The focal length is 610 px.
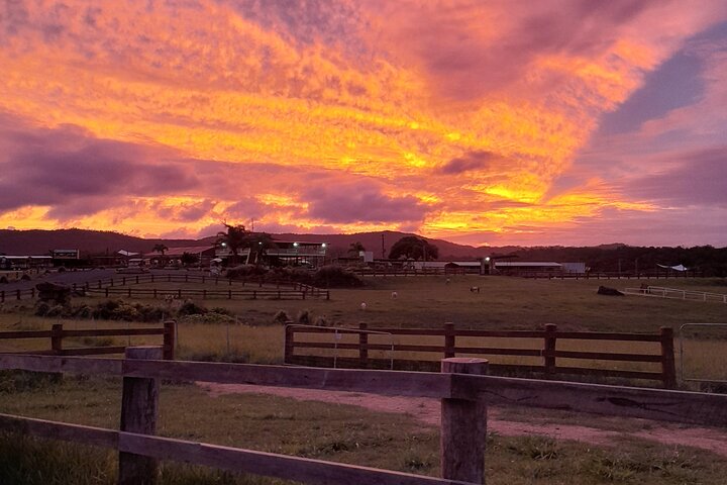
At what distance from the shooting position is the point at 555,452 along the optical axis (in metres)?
8.27

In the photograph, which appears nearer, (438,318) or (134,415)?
(134,415)

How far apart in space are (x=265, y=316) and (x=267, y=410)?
30938 millimetres

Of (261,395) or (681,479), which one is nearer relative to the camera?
(681,479)

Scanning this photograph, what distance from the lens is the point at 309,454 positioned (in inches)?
315

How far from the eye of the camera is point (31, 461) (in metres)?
5.29

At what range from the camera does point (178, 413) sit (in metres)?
10.7

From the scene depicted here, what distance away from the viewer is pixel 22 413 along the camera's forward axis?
10.4 metres

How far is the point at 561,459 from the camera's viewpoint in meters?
7.95

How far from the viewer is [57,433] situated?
512cm

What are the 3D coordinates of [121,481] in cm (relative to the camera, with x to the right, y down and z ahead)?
(-187, 184, 471)

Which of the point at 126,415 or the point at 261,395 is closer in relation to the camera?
the point at 126,415

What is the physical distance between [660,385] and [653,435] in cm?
511

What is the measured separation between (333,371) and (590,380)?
12.9 meters

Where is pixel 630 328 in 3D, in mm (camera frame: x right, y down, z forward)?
(15972, 5163, 36469)

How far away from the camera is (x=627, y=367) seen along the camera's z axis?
1877 cm

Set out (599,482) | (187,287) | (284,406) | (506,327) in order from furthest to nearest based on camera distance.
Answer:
(187,287) → (506,327) → (284,406) → (599,482)

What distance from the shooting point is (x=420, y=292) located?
232 ft

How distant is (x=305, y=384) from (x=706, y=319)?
44.6 m

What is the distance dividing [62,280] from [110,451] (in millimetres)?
70553

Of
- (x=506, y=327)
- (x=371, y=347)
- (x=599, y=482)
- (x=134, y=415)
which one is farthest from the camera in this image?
(x=506, y=327)

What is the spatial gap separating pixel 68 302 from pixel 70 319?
981 centimetres

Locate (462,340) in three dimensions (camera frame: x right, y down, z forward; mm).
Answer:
(4628, 4534, 28375)
